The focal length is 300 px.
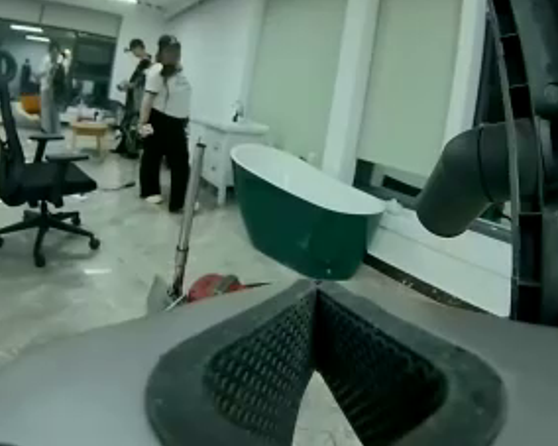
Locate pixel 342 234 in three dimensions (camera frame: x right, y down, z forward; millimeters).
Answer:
(379, 78, 1788)

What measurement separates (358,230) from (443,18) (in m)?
1.578

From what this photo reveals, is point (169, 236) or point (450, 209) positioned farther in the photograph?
point (169, 236)

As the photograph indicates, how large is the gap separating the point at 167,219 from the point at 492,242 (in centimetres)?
234.5

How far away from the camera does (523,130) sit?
0.315ft

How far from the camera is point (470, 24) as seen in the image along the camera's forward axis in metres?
1.295

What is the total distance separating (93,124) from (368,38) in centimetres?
354.9

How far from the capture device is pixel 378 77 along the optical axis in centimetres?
203.0

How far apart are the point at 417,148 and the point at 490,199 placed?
2054 millimetres

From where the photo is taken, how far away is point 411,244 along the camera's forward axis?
192.1cm

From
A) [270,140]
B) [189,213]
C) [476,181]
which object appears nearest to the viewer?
[476,181]

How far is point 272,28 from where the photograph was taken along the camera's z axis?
2899 millimetres

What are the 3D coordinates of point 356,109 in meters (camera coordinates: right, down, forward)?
(0.608, -0.878, 2.148)

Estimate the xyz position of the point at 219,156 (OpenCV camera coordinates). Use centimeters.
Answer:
(-59.7, -63.6, 286.4)

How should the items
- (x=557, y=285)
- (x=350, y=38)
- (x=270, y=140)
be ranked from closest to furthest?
(x=557, y=285)
(x=350, y=38)
(x=270, y=140)

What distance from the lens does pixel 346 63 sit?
6.723 feet

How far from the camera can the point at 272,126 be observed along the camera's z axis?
10.098 feet

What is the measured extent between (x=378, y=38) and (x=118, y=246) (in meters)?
2.452

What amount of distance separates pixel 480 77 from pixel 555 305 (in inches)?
79.14

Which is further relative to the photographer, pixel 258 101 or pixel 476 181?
pixel 258 101

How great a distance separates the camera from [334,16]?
220.6 centimetres

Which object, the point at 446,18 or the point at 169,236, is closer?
the point at 446,18

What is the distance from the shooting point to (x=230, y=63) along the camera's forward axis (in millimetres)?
3352
